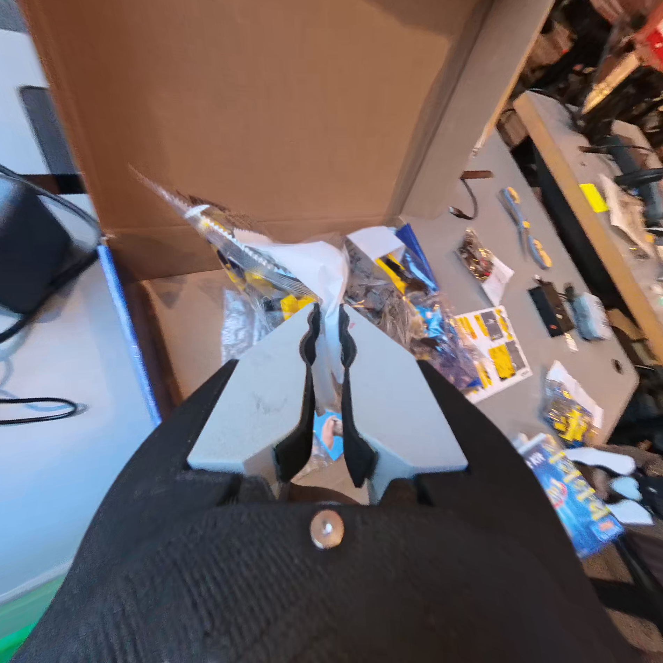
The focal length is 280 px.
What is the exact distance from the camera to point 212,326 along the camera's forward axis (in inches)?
10.54

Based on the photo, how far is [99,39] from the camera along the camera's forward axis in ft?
0.469

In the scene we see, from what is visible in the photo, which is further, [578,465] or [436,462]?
[578,465]

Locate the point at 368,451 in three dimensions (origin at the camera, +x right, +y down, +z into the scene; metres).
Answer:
(0.009, 0.030, 0.069)

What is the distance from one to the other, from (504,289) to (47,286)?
63.4 cm

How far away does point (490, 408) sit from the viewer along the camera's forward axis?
416mm

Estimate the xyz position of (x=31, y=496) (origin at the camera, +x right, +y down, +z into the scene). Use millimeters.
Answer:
(-198, 109, 184)

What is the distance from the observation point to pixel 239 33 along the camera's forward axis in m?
0.167

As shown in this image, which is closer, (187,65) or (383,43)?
(187,65)

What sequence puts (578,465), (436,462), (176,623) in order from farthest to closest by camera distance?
(578,465)
(436,462)
(176,623)

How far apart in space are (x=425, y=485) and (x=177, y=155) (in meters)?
0.238

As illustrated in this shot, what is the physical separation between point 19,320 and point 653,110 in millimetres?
6234

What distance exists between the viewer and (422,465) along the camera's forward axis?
2.52 inches

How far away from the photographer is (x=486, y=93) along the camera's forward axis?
259 millimetres

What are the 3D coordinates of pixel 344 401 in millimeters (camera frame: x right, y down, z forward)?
(4, 20, 79)

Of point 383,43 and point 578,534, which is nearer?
point 383,43

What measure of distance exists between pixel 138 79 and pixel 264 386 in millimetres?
196

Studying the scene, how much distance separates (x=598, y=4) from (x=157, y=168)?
3.793 meters

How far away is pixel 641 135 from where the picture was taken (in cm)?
124.9

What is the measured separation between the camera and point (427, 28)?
0.224m

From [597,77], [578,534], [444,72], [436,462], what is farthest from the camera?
[597,77]

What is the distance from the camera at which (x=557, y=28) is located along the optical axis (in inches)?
117.39

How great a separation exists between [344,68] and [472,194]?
0.481 meters
